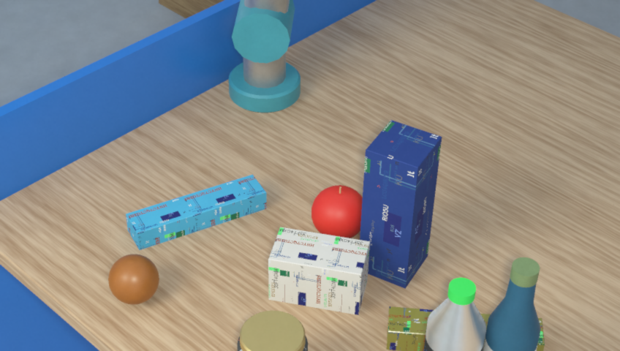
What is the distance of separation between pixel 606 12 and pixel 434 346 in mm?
2585

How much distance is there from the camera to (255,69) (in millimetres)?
1748

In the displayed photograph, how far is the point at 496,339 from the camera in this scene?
1212 mm

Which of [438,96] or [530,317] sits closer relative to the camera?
[530,317]

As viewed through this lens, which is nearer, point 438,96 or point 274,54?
point 274,54

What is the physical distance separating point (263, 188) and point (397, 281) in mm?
279

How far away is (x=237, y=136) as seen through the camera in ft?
5.65

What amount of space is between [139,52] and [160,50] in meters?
0.04

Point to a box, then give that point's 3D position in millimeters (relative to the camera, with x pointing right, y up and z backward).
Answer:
(318, 270), at (11, -123, -1386)

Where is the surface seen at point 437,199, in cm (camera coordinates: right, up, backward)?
(19.2, -3.6, -161.0)

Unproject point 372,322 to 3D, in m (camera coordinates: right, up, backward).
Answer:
(0.082, -0.194, -1.412)

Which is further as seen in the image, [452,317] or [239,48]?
[239,48]

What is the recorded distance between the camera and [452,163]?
5.504 ft

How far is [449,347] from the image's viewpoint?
3.928 feet

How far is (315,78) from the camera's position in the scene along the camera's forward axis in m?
1.85

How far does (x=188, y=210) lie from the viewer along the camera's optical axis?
60.21 inches

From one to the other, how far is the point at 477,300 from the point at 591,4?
7.795ft

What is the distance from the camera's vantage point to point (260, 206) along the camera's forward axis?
1576 mm
